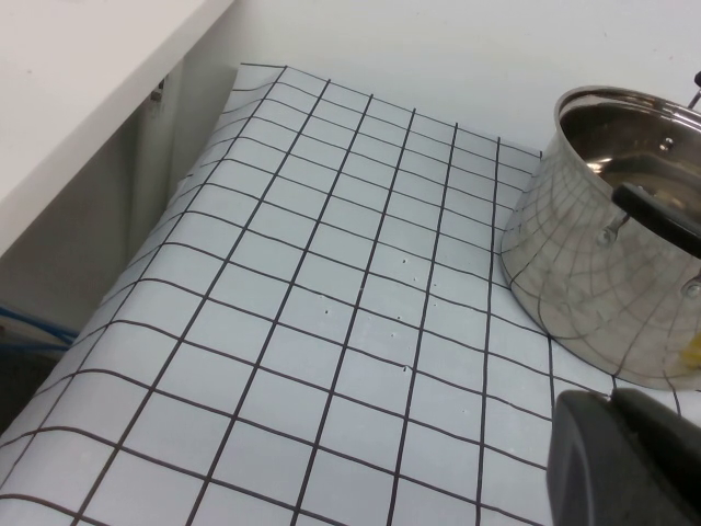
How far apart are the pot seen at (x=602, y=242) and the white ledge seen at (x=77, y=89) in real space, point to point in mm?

385 millimetres

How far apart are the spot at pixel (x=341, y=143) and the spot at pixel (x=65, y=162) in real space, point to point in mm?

283 millimetres

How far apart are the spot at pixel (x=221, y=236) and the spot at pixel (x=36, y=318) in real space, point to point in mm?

568 millimetres

